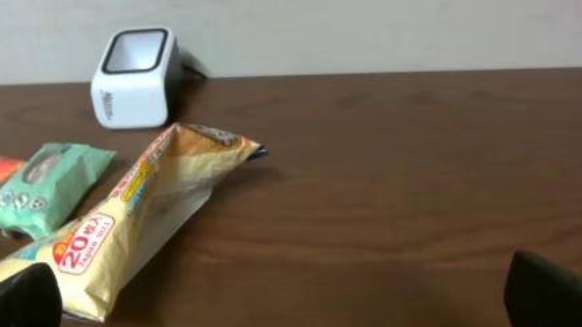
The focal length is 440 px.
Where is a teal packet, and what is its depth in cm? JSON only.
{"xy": [33, 202], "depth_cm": 35.9}
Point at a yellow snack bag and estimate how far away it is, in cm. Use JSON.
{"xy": [103, 247], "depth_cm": 24.8}
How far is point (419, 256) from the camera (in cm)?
31.5
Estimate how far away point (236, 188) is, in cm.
40.6
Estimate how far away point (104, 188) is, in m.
0.420
